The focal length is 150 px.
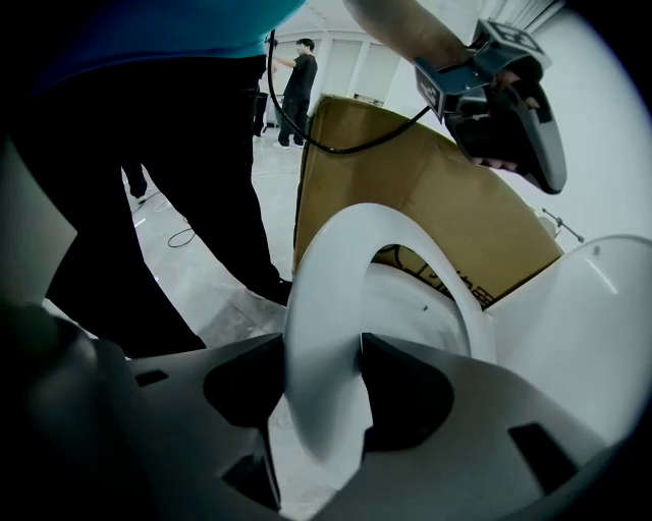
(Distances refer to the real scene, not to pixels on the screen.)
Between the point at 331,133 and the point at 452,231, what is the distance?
0.956 ft

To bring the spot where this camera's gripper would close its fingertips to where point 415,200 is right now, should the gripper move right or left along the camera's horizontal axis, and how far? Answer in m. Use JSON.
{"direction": "right", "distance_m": 0.167}

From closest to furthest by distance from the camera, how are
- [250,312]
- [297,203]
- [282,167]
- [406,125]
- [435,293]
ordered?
[406,125], [435,293], [297,203], [250,312], [282,167]

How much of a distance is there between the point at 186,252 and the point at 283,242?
581 mm

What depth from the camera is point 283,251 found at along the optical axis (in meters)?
0.79

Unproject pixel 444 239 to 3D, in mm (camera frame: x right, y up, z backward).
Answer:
(233, 36, -259)

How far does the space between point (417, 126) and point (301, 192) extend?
279mm

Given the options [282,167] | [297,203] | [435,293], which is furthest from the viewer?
[282,167]

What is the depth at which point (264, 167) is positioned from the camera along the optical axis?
4.601ft

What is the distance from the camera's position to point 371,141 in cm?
21.8

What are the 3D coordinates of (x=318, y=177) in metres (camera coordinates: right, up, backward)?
(-0.018, 0.173, -0.307)

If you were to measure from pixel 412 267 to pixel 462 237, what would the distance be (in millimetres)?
127

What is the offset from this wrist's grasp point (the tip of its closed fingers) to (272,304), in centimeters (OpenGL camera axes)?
(-21.9, -14.2, -49.9)

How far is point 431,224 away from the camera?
25.7 centimetres

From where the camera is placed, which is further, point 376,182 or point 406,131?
point 376,182

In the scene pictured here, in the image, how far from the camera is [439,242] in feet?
0.88

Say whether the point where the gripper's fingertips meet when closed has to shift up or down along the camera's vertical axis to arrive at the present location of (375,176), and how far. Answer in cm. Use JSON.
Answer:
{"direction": "up", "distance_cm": 20.2}

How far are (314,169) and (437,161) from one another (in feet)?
0.77

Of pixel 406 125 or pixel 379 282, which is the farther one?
pixel 379 282

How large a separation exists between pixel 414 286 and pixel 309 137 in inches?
14.93

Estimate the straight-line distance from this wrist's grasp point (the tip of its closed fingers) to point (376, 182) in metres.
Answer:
0.27

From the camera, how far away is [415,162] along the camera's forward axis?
0.684 feet

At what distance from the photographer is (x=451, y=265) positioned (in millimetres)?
279

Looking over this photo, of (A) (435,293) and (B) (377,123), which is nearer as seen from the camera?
(B) (377,123)

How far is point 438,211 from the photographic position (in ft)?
0.77

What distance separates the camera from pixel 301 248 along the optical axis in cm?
48.0

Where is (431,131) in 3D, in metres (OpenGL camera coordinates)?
(0.159, 0.193, -0.167)
